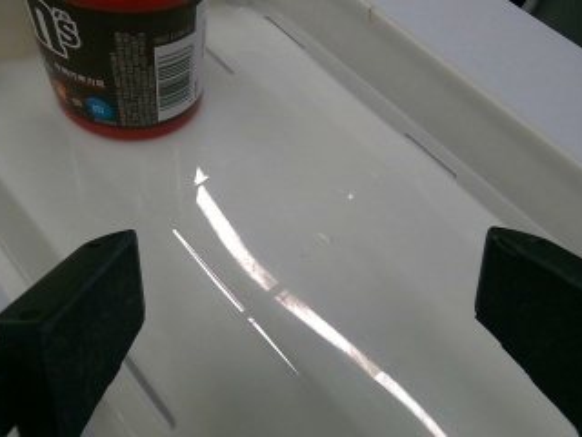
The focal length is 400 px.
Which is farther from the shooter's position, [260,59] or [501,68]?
[501,68]

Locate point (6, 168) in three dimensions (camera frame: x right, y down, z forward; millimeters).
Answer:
(-111, -19, 148)

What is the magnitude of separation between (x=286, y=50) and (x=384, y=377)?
0.19 meters

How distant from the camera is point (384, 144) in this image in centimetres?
21.2

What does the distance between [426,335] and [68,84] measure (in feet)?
0.56

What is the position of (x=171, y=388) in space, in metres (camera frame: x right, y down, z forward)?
(-0.038, 0.054, 0.123)

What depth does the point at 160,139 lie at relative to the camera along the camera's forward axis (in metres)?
0.17

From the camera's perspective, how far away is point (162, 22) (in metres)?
0.13

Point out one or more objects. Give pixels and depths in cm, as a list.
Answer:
- jar [120, 62]: 13.6 cm
- glossy tray floor [364, 239]: 17.5 cm

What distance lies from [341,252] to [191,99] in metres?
0.09

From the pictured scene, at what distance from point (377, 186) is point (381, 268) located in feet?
0.15

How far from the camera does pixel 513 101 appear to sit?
0.27 metres

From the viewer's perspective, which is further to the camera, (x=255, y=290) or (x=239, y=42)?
(x=239, y=42)

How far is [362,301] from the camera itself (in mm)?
158

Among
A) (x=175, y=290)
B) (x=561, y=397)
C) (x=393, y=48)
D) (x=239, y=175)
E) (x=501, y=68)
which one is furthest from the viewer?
(x=501, y=68)

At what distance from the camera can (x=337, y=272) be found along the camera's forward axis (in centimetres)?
16.3

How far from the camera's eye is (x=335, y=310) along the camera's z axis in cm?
15.3

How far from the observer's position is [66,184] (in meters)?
0.15
